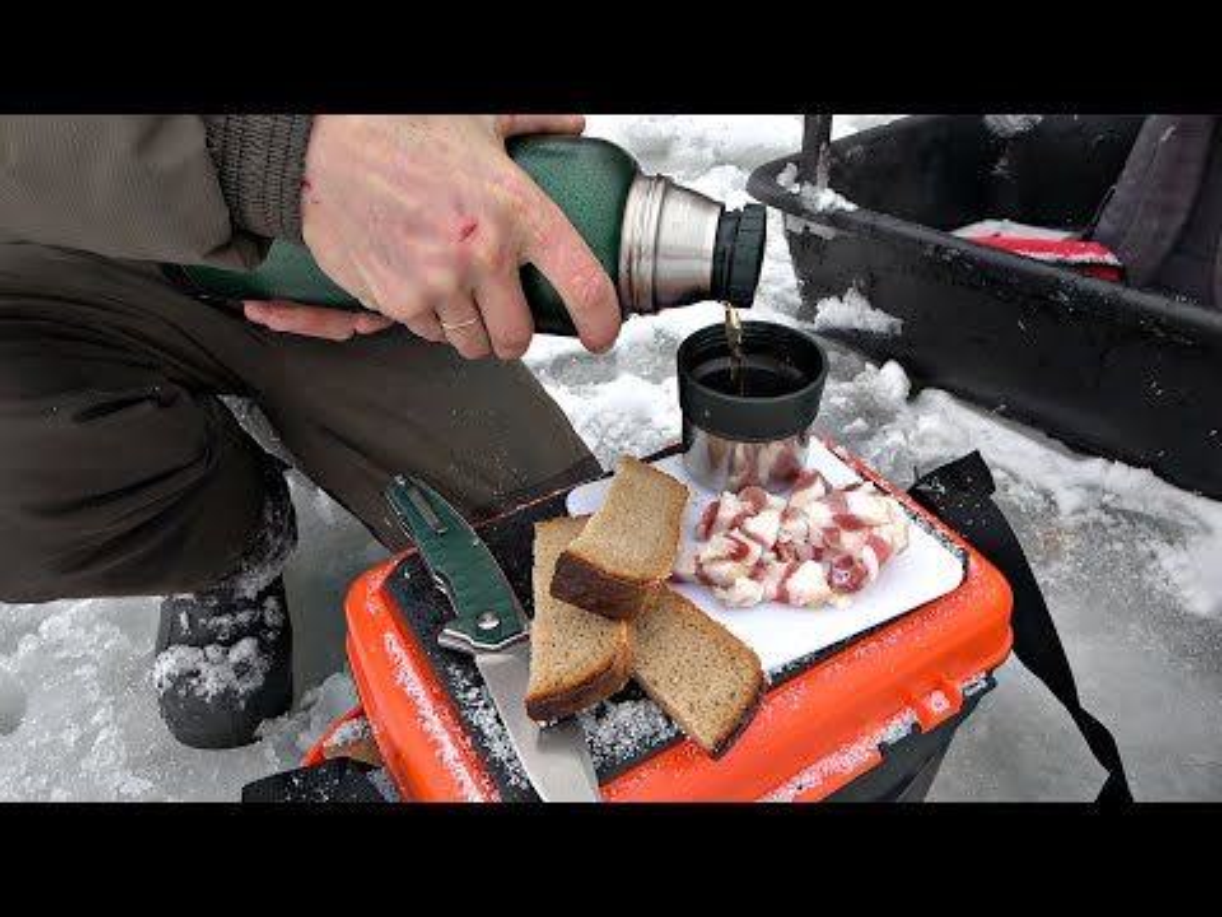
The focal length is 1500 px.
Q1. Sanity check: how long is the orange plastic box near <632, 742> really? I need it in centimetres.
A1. 33.2 cm

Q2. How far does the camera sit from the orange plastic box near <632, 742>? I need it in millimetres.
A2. 760 mm

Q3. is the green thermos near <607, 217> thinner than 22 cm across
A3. Yes

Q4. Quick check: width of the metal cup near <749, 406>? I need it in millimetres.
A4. 79 mm

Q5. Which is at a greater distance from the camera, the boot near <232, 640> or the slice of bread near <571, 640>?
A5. The boot

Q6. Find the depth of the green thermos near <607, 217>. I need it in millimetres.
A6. 796 mm

